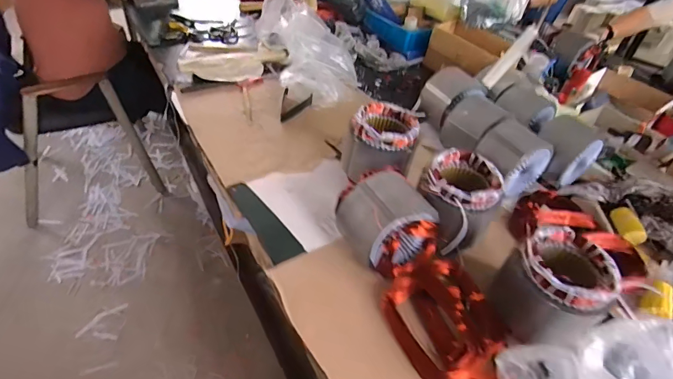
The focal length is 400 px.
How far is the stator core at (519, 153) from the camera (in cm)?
93.2
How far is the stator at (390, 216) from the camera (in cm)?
71.8
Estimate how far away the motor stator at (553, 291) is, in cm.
65.6
